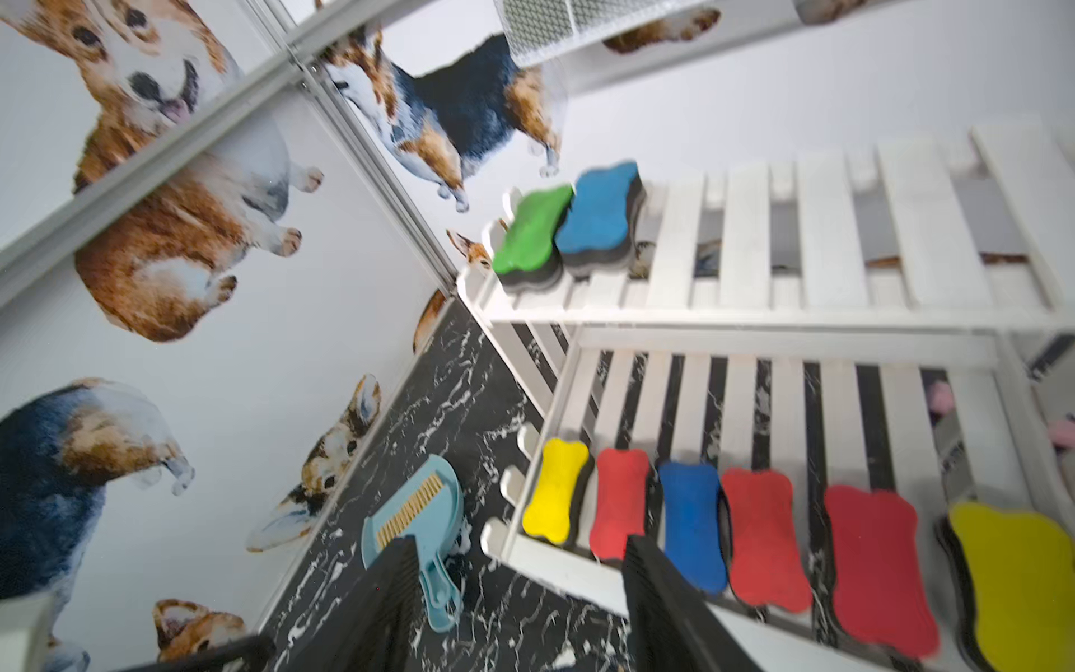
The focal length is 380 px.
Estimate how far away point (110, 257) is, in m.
0.40
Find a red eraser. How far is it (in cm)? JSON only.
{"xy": [767, 565], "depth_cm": 20.8}
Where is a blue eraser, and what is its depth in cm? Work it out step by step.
Pixel: (688, 481)
Endpoints: (665, 530), (717, 526)
Apparent size = √((717 - 665)² + (530 - 526)²) = 52 px
Actual size ≈ 3.1 cm
Depth = focal length · actual size / apparent size = 380 · 3.1 / 52 = 22.7 cm
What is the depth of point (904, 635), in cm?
17.4
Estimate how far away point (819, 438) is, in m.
0.26
